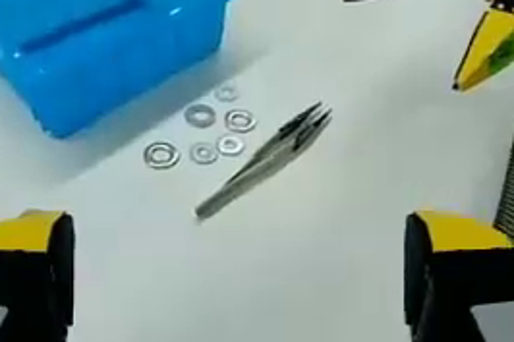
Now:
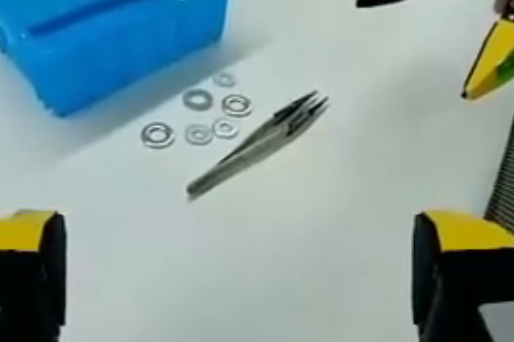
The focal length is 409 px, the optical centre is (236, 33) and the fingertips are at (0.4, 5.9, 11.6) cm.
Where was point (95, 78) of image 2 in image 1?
[92, 95]
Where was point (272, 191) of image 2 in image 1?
[278, 209]
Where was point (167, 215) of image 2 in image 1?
[172, 235]
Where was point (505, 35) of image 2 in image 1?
[495, 24]
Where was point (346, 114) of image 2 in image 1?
[348, 124]
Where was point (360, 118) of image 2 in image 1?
[360, 126]
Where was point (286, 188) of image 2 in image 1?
[294, 203]
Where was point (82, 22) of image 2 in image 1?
[76, 37]
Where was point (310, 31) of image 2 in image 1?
[307, 38]
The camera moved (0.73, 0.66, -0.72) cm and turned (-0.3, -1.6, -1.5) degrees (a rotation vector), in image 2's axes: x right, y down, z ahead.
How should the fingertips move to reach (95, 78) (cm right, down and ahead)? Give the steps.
In image 1: (92, 95)
Lens distortion: too large to triangulate
Estimated depth ≈ 23.9 cm
Right of the camera ≈ -8.6 cm
Down from the camera ≈ 2.7 cm
Offset = (right, down, depth) - fingertips = (-8.6, 2.7, 23.9) - (0.4, 5.9, 11.6) = (-9.0, -3.2, 12.3) cm
Between the fingers? no
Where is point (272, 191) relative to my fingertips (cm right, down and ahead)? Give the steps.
In image 1: (278, 209)
Lens distortion: too large to triangulate
Estimated depth ≈ 20.6 cm
Right of the camera ≈ 1.9 cm
Down from the camera ≈ 8.4 cm
Offset = (right, down, depth) - fingertips = (1.9, 8.4, 20.6) - (0.4, 5.9, 11.6) = (1.5, 2.5, 9.0) cm
Between the fingers? no
